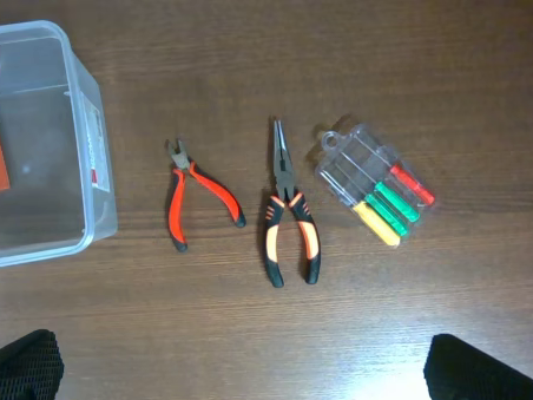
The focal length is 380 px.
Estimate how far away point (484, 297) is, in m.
0.395
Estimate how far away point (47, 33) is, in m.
0.297
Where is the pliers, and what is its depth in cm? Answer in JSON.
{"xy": [184, 163], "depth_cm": 39.0}
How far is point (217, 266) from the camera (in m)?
0.395
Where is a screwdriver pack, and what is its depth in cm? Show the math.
Pixel: (370, 178)
Opposite edges: (323, 133), (419, 225)
Apparent size = √((419 − 323)² + (225 − 133)²) = 133 px
Actual size ≈ 13.4 cm
Distance = focal length × actual size / apparent size = 380 × 13.4 / 133 = 38.3 cm
